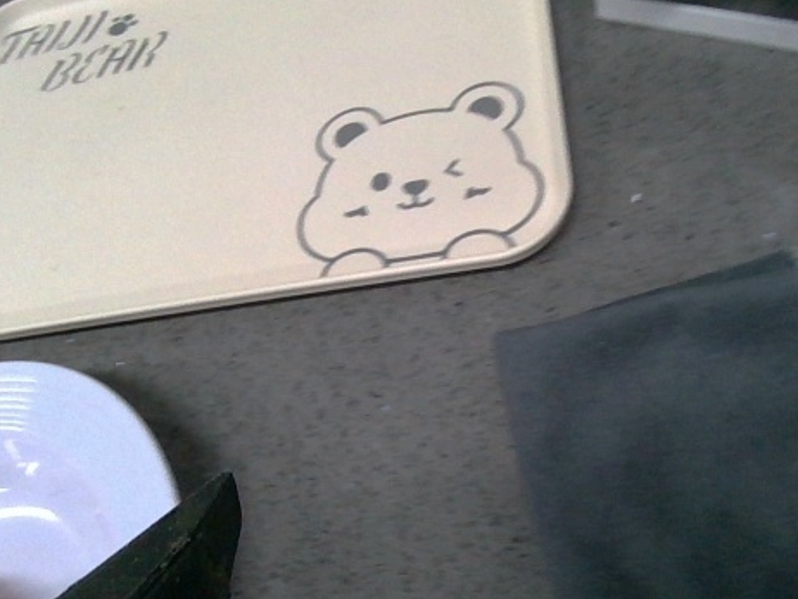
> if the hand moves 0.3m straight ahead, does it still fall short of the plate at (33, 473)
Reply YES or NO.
NO
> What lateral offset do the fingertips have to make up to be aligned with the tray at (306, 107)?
0.088m to the left
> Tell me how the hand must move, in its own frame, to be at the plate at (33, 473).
0.187m to the left, 0.126m down and 0.145m forward
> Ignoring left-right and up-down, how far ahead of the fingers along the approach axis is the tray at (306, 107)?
approximately 0.299m
